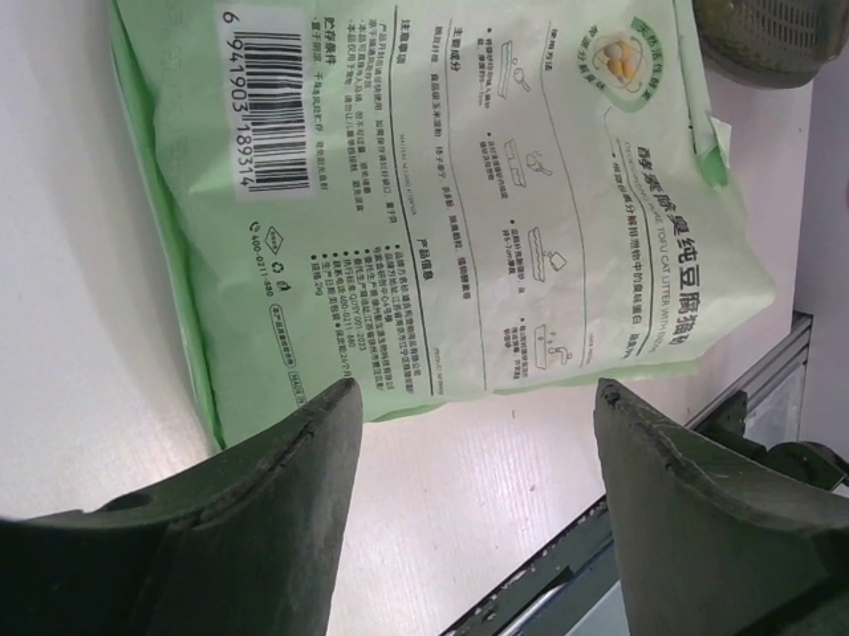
1. The gripper tips — how far from the bag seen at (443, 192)? No need to be exact. Write numbers in words.
Fourteen centimetres.
